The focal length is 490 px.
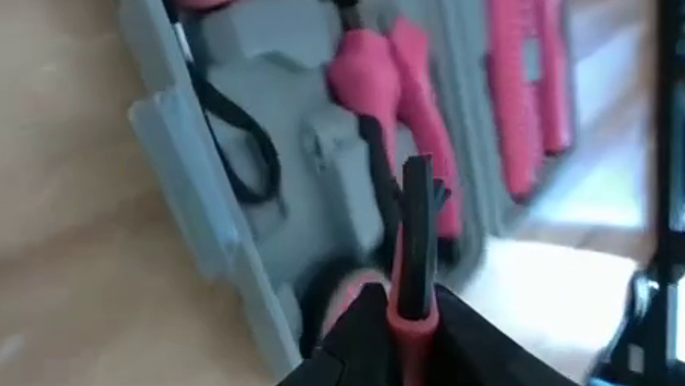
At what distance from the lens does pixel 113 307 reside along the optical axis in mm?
135

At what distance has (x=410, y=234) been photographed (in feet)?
0.29

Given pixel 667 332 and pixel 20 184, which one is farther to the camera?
pixel 667 332

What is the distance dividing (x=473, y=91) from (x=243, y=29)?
0.503 ft

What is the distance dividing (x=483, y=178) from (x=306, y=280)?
139mm

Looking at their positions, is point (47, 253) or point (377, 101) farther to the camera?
point (377, 101)

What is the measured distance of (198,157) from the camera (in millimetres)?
125

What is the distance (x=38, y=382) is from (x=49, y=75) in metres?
0.08

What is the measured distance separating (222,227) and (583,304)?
16.60 inches

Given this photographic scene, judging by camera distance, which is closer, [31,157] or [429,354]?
[429,354]

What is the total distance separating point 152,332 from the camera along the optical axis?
14.4cm

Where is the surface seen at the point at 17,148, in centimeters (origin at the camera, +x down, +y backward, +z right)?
(-1.1, -11.7, -7.8)

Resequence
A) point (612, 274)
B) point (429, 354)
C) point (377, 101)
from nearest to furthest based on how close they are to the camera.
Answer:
point (429, 354)
point (377, 101)
point (612, 274)

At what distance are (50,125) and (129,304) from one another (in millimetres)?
53

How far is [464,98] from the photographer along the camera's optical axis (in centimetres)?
25.3

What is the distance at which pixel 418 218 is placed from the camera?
0.09 m

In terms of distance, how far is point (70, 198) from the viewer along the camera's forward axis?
0.415 ft

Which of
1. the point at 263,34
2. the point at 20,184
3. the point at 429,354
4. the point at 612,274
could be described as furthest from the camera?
the point at 612,274

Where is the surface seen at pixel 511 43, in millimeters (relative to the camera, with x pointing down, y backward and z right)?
(-82, -278, 93)

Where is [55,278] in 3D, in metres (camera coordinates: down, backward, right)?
(0.022, -0.124, -0.074)

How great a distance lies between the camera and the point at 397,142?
0.20 metres

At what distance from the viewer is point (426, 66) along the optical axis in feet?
0.71

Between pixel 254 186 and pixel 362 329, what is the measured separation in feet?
0.29
